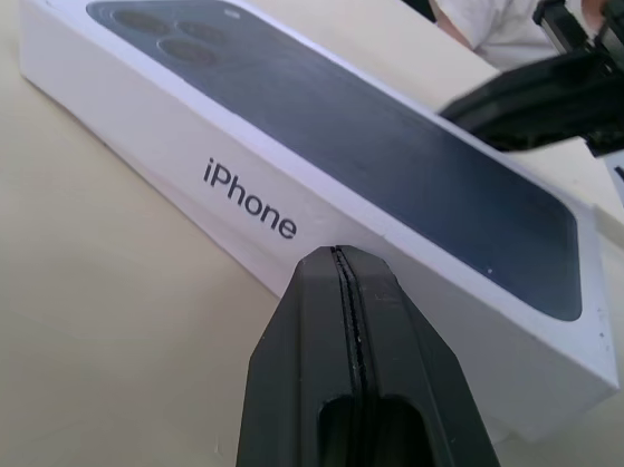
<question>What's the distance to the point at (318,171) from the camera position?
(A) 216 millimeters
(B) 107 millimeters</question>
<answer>B</answer>
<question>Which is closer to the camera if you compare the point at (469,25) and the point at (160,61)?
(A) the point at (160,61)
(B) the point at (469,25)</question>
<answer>A</answer>
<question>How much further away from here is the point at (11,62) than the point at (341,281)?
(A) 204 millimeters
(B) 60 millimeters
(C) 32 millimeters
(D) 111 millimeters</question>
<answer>B</answer>
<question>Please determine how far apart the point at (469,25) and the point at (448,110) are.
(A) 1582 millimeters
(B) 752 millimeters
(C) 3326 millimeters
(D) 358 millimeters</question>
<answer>B</answer>
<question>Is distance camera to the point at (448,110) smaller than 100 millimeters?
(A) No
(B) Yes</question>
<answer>A</answer>
